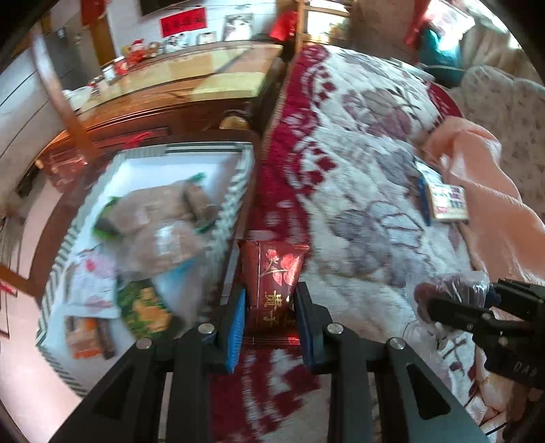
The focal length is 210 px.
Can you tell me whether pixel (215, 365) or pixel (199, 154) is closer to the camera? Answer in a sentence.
Weighing pixel (215, 365) against pixel (199, 154) for camera distance, the nearer is pixel (215, 365).

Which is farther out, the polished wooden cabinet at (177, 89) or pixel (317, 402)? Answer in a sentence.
In terms of distance to the camera, between the polished wooden cabinet at (177, 89) and pixel (317, 402) the larger belongs to the polished wooden cabinet at (177, 89).

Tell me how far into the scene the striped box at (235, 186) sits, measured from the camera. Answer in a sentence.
The range from the camera to the striped box at (235, 186) is 21 cm.

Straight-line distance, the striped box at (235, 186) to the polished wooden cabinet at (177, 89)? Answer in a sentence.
The striped box at (235, 186) and the polished wooden cabinet at (177, 89) are 48 cm apart.

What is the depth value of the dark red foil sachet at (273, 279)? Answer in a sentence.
The distance from the camera to the dark red foil sachet at (273, 279) is 11 cm.

